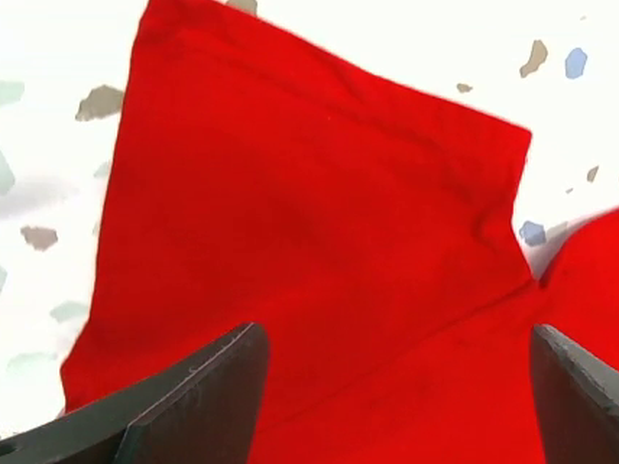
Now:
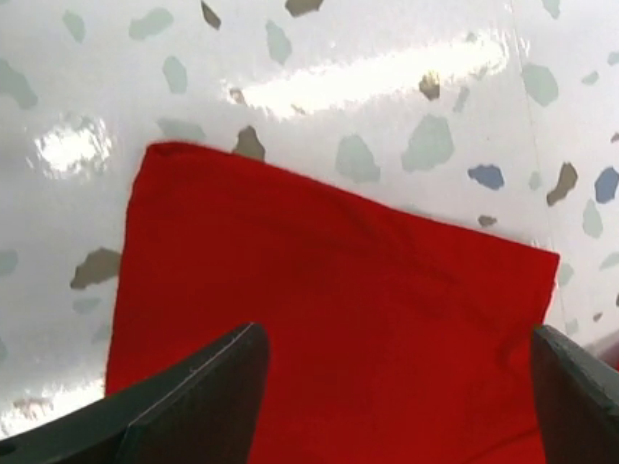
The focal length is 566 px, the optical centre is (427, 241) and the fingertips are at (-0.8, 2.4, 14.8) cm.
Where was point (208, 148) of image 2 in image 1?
out of view
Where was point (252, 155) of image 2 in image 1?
[245, 7]
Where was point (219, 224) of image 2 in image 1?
[215, 71]
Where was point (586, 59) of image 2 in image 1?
out of view
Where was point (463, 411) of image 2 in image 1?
[441, 276]
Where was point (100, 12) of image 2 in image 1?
out of view
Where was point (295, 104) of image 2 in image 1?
out of view
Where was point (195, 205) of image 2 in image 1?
[194, 50]
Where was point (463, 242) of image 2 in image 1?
[443, 112]
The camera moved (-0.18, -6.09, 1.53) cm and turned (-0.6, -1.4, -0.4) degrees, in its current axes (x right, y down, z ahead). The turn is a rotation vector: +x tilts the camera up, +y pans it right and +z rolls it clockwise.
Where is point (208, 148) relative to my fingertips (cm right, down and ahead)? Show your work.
Same point in image 1: out of view, so can't triangulate
Depth ≈ 18.9 cm
Right of the camera = (x - centre x) · depth / focal length = (208 - 427) · 18.9 / 566 = -7.3 cm
Down from the camera = (y - centre y) · depth / focal length = (148 - 241) · 18.9 / 566 = -3.1 cm
From the fingertips = (right, down, depth) - fingertips = (-7.3, -3.1, 18.9) - (-0.8, 2.4, 14.8) = (-6.5, -5.5, 4.1) cm
Would the fingertips close on that exact spot? no
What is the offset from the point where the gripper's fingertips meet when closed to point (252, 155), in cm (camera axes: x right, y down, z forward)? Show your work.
Same point in image 1: (245, 7)
Lens distortion: small
Corrected for the turn = (245, 7) rotated by (0.6, 1.4, 0.4) degrees = (261, 1)
Shift in y = 1 - 155 = -154 px
Pixels from centre = 1 - 241 = -240 px
Depth = (focal length · move down - pixels from centre · move ahead) / shift = (566 · (-6.09) - (-240) · 1.53) / (-154) = (-3446.94 - (-367.2)) / (-154) = -3079.74 / (-154) = 20.0 cm
Right of the camera = (x - centre x) · depth / focal length = (252 - 427) · 20.0 / 566 = -6.2 cm
Down from the camera = (y - centre y) · depth / focal length = (155 - 241) · 20.0 / 566 = -3.0 cm
From the fingertips = (right, down, depth) - fingertips = (-6.2, -3.0, 20.0) - (-0.8, 2.4, 14.8) = (-5.4, -5.4, 5.2) cm
Would the fingertips close on that exact spot? no
